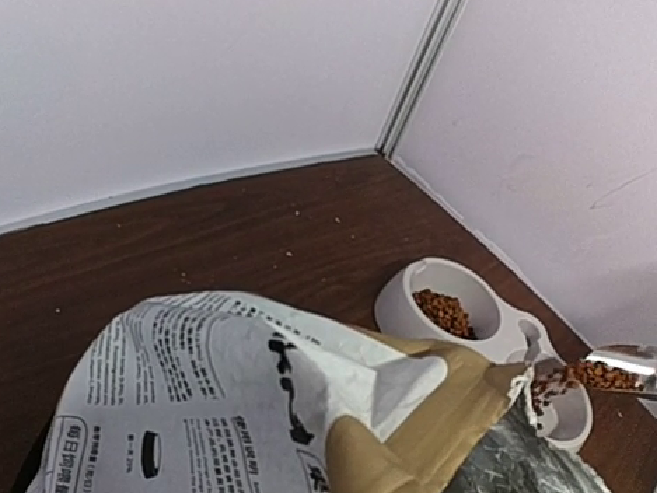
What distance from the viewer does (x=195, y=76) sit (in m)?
0.548

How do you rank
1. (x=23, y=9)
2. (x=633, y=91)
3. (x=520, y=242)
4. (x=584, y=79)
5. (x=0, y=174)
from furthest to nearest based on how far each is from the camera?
(x=520, y=242)
(x=584, y=79)
(x=633, y=91)
(x=0, y=174)
(x=23, y=9)

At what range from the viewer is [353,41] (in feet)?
2.224

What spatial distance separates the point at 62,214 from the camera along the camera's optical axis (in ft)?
1.692

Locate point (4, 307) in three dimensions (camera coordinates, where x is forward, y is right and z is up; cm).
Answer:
(39.6, -32.6, -5.4)

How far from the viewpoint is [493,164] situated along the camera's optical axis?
0.764 m

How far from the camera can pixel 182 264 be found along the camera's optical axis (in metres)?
0.516

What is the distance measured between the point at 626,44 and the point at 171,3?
60.7 centimetres

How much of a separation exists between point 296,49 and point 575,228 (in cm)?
50.3

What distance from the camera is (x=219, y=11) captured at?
507 millimetres

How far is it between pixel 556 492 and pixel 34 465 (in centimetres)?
36.2

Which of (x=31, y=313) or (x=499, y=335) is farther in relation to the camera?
(x=499, y=335)

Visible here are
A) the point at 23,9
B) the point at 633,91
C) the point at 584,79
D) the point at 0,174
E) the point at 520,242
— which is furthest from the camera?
the point at 520,242

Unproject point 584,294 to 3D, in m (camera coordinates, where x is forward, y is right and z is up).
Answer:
(0.687, 0.418, -0.072)

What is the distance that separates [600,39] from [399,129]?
16.15 inches

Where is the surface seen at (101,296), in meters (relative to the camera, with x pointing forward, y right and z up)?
(0.447, -0.235, -0.048)

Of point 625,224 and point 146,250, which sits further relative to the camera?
point 625,224

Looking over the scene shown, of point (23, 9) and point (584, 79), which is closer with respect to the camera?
point (23, 9)

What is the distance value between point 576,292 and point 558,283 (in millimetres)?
35

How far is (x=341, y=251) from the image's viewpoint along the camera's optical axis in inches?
24.26

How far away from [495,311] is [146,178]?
18.91 inches

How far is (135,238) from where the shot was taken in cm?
52.3

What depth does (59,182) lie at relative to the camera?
507mm
